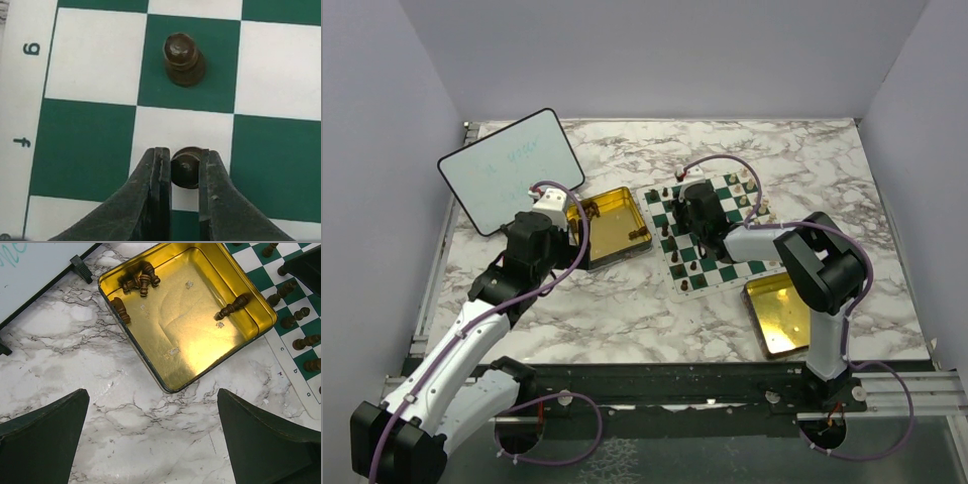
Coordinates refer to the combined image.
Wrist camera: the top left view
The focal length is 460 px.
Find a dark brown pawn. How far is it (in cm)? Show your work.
Position in the image: (183, 166)
Opposite edges: (183, 187), (188, 147)
Apparent size = sqrt((188 - 183)^2 + (187 - 147)^2) = 40 px
Actual size ≈ 1.4 cm
Depth = focal length * actual size / apparent size = 460 * 1.4 / 40 = 16.1 cm
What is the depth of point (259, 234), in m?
0.081
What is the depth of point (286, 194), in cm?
16.7
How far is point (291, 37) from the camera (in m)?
0.178
